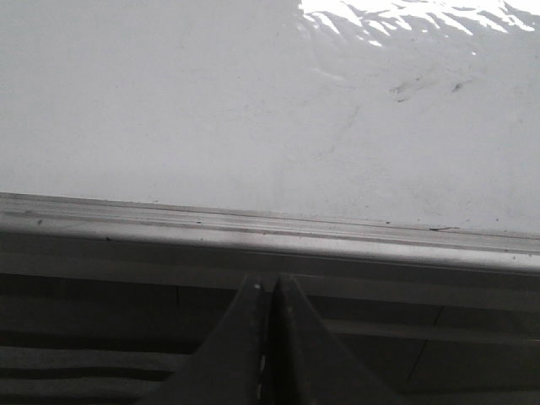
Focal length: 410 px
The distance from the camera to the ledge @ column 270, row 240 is 20 cm.
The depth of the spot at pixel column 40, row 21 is 21 cm.
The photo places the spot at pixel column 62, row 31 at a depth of 21 cm.
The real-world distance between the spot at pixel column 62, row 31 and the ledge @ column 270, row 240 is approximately 14 cm.
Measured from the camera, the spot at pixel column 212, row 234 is 19 cm away.
